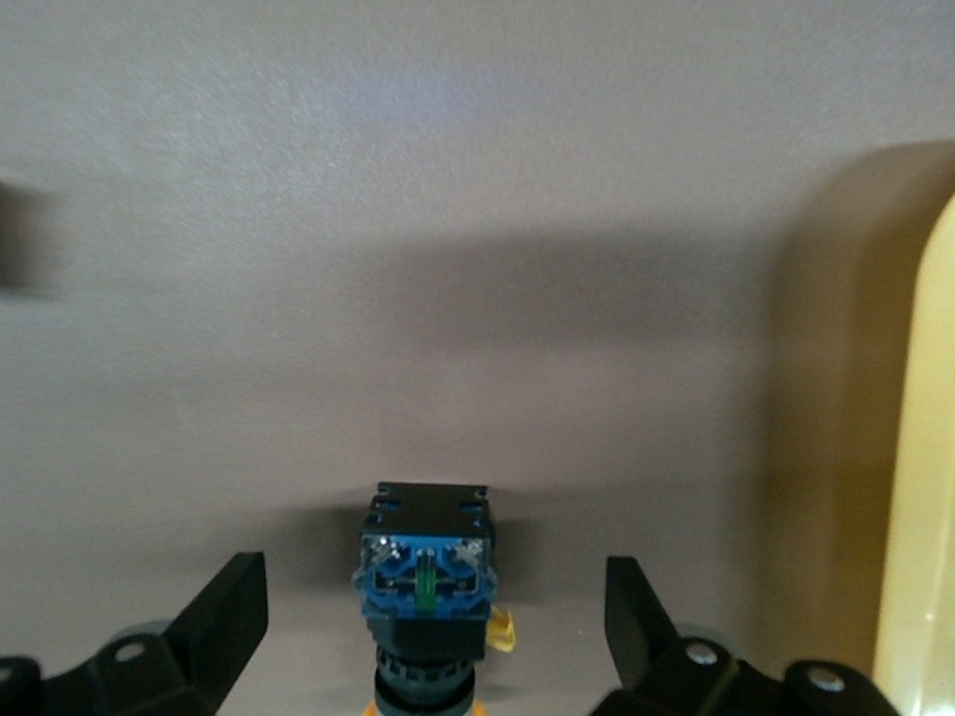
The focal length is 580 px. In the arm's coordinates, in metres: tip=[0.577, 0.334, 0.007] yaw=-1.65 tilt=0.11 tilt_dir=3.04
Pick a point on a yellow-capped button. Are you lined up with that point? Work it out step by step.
Yellow-capped button: at (426, 589)
Going straight down, the gripper lands at: (443, 570)
Offset right in the image ~ -0.004 m
Offset up in the image ~ 0.007 m (as if seen from straight overhead; perspective puts the point's pixel below the landing spot)
Image right, in the arm's axes = (cos(yaw), sin(yaw)) = (cos(-1.65), sin(-1.65)) = (-0.079, -0.997)
Image up, in the arm's axes = (-sin(yaw), cos(yaw)) = (0.997, -0.079)
Move = offset right * image right + offset up * image up = -0.004 * (-0.079, -0.997) + 0.007 * (0.997, -0.079) = (0.007, 0.003) m
New position = tip + move = (0.577, 0.334) + (0.007, 0.003) = (0.584, 0.337) m
Length of the move = sqrt(0.007**2 + 0.003**2) = 0.008 m
Lined up (within 0.02 m)? 0.008 < 0.02, so yes
